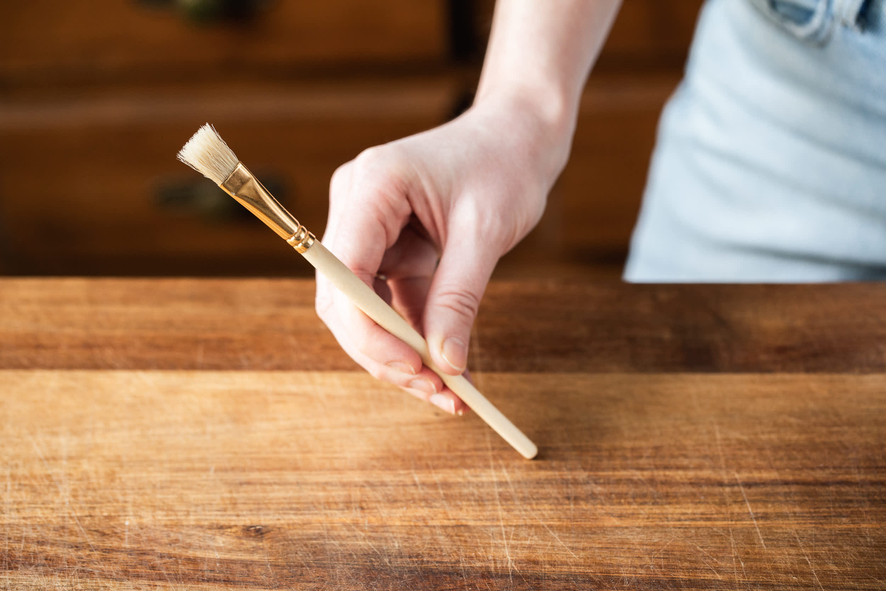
**Judging true size rather than image size, which is larger, the wooden brush handle @ (415, 343) or the gold metal ferrule @ (267, 207)? Answer in a sentence.**
Judging true size, the larger of the wooden brush handle @ (415, 343) and the gold metal ferrule @ (267, 207) is the wooden brush handle.

**Along whichever side is longest, how long is the paintbrush @ (332, 269)? Answer in a sentence.**
The overall length of the paintbrush @ (332, 269) works out to 18.2cm.

